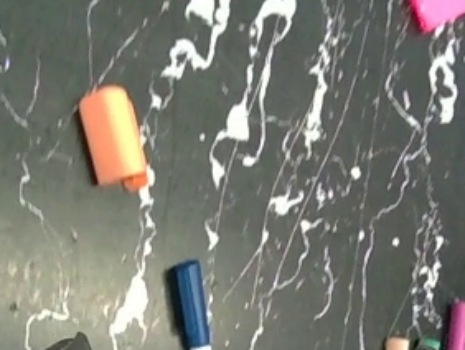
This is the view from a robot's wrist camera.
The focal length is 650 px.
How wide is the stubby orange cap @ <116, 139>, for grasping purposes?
2.4cm

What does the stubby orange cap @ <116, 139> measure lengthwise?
4.3cm

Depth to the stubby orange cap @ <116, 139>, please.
27.9cm

